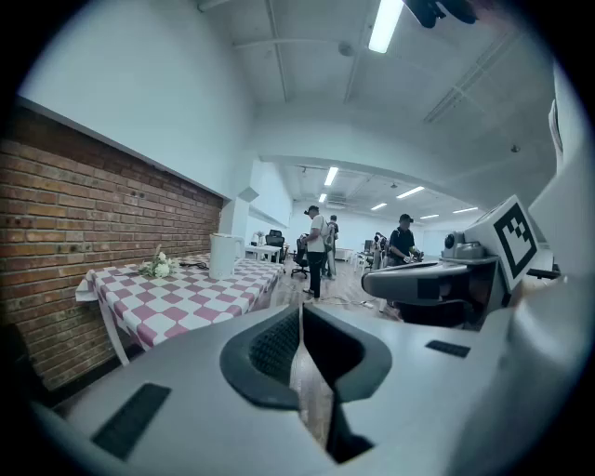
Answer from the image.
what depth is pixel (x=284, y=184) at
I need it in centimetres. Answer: Roughly 456.3 cm.
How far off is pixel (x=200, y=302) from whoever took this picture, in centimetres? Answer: Looks like 44.4 cm.
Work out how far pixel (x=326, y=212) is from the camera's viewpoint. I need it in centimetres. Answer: 539.3 cm, roughly.
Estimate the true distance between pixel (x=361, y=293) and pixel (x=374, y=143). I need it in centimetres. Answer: It's about 280.2 cm.
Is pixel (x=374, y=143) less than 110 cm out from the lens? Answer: No.
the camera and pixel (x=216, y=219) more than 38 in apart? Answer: Yes.
